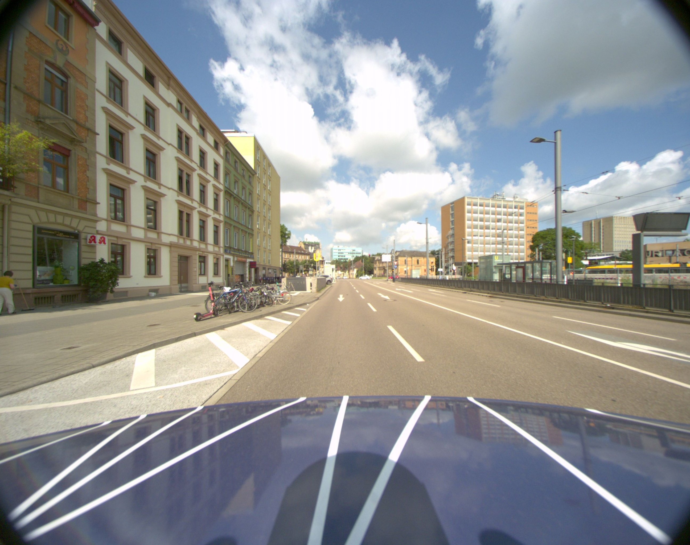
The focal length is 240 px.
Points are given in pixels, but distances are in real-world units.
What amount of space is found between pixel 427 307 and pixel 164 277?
1886cm

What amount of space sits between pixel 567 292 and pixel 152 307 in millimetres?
20729

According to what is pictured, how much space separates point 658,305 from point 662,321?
0.94m

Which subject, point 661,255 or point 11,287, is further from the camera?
point 661,255

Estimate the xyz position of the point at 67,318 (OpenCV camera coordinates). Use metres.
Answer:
(-10.56, 1.63, 9.18)

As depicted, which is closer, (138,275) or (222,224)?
(138,275)

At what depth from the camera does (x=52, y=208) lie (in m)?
11.1

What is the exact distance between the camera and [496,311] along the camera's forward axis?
33.3 feet

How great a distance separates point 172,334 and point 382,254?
51.1 meters

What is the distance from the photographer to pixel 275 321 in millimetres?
8872

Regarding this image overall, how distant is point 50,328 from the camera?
294 inches

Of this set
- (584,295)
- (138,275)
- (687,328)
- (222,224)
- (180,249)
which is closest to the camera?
(687,328)

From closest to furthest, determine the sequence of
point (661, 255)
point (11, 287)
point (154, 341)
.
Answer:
point (154, 341), point (11, 287), point (661, 255)

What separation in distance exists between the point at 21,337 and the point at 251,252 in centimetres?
2986

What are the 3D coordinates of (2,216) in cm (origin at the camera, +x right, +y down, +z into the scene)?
(-1349, -229, 951)

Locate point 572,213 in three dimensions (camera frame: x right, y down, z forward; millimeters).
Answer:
(11646, -3211, 12502)

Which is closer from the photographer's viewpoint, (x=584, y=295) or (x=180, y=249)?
(x=584, y=295)

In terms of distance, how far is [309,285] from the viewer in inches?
1256

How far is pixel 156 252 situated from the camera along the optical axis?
17.6 metres

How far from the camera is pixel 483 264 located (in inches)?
1503

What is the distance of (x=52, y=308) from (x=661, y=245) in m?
87.1

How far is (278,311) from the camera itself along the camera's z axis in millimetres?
10375

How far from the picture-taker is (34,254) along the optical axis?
1047 cm
